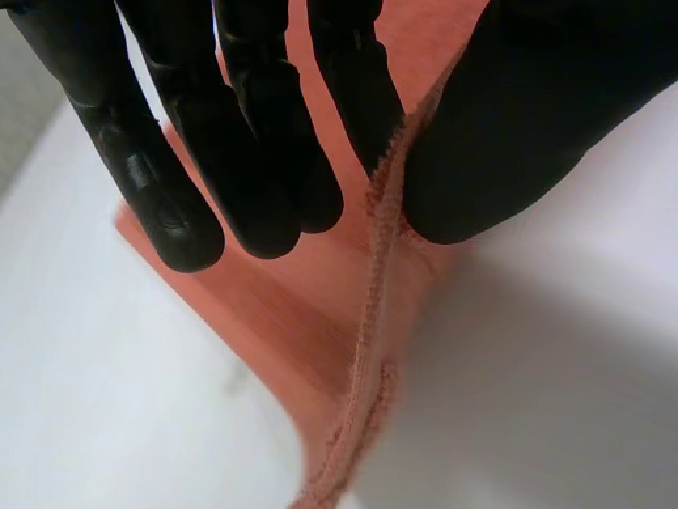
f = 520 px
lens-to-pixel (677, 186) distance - 7.4 in
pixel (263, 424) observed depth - 9.8 in
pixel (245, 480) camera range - 9.5 in
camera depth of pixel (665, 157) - 7.7 in
